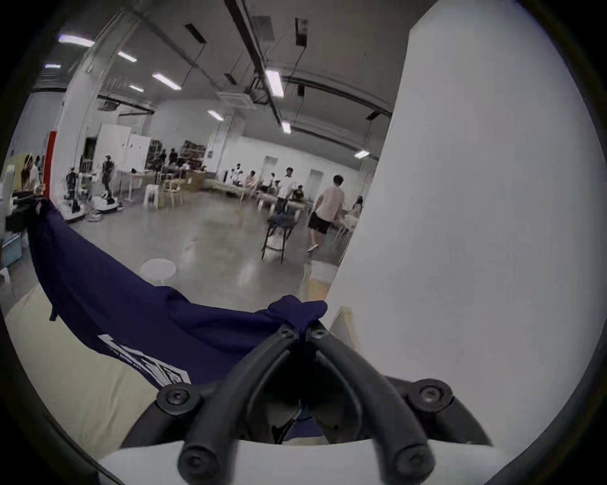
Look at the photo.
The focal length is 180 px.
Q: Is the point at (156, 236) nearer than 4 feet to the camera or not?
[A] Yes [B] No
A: [B] No
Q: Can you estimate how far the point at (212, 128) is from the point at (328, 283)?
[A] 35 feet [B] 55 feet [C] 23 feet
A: [C] 23 feet
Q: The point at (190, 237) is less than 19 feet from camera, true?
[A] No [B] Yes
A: [B] Yes
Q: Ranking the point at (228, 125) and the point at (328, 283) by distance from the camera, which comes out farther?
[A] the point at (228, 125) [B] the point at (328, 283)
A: [A] the point at (228, 125)
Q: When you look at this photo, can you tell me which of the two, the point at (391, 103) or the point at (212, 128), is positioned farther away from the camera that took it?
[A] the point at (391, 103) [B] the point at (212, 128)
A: [B] the point at (212, 128)
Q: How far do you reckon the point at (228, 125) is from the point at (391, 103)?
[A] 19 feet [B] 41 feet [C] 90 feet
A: [A] 19 feet
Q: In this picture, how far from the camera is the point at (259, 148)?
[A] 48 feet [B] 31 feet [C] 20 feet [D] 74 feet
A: [C] 20 feet
